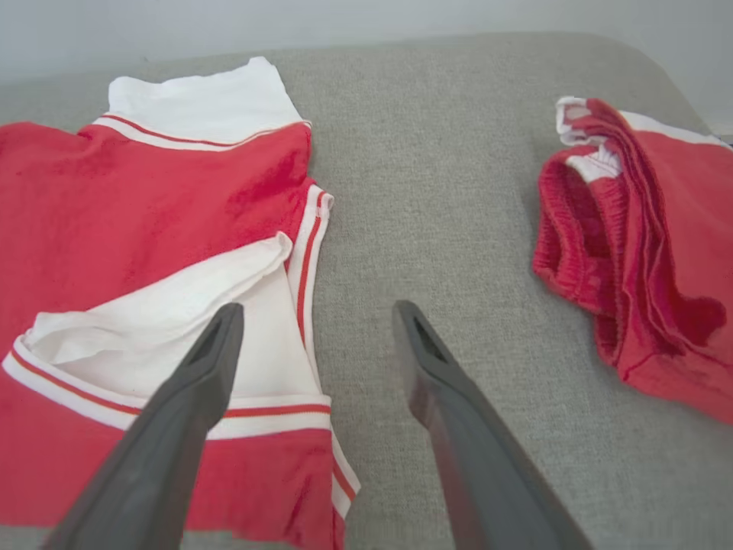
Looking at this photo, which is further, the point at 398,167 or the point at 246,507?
the point at 398,167

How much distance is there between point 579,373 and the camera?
193 mm

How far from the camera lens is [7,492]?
0.458 feet

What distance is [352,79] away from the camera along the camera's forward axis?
30.4 cm

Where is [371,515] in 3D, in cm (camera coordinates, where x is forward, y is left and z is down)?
(15.9, -0.3, 10.7)

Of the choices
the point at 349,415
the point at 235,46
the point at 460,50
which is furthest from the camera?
the point at 235,46

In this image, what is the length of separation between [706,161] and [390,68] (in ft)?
0.724

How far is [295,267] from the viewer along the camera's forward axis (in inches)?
8.12

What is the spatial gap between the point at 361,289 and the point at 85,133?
21.6cm

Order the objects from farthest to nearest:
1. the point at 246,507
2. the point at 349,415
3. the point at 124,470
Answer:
the point at 349,415 > the point at 246,507 > the point at 124,470

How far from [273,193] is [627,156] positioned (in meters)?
0.183

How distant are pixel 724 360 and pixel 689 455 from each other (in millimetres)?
49

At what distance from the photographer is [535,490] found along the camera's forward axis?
6.0cm

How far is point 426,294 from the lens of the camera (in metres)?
0.207

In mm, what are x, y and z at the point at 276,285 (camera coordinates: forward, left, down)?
(197, 48, 5)

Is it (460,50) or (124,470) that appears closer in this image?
(124,470)

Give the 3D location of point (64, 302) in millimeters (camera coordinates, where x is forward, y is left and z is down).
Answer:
(180, 159, 14)

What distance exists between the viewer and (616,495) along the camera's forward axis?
6.69 inches

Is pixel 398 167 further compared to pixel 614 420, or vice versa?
pixel 398 167

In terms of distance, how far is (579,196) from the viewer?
0.687ft

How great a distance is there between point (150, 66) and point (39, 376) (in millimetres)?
283

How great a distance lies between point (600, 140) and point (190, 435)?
229 millimetres

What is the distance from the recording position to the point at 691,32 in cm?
53.6
